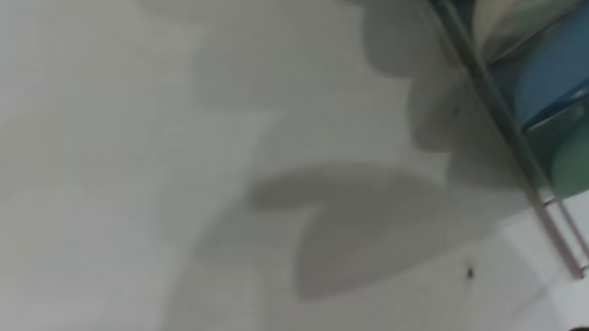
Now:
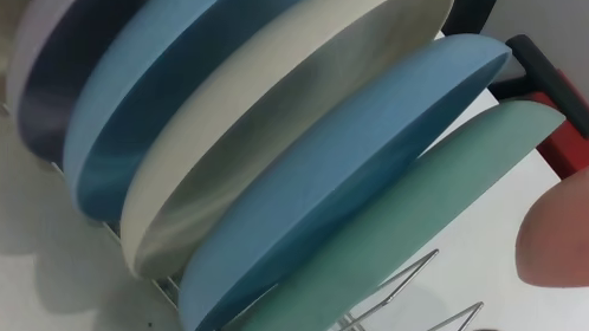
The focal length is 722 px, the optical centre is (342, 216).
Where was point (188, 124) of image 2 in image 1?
out of view
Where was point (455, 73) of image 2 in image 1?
out of view
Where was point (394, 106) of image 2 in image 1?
out of view
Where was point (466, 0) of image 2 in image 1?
out of view
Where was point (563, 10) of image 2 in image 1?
out of view
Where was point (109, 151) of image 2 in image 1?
out of view
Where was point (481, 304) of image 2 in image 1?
out of view
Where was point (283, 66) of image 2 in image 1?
out of view
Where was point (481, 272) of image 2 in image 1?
out of view
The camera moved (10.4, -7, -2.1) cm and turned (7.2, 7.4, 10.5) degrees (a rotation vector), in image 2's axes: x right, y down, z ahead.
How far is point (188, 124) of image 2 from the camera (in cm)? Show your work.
Match in image 1: out of view, so can't triangulate
Depth ≈ 27.5 cm
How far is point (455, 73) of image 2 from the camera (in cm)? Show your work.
Match in image 1: out of view, so can't triangulate
Depth ≈ 28.7 cm
